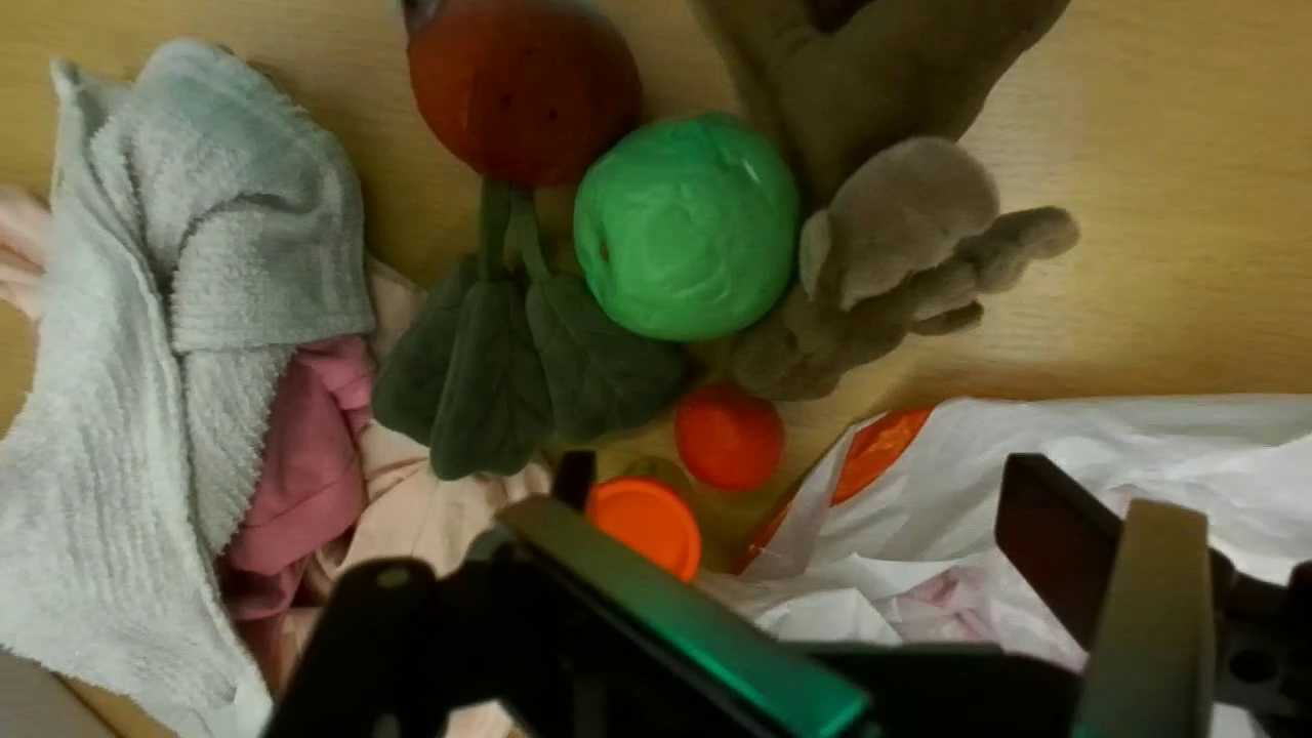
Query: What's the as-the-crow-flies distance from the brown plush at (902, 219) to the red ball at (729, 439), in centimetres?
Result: 11.0
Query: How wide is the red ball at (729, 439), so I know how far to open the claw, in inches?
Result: 1.9
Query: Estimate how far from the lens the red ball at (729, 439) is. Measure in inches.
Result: 11.7
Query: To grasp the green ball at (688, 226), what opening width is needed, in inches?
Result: 3.1
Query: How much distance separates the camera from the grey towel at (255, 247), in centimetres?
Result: 27.3
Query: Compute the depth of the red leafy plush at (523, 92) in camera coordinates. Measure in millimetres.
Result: 254
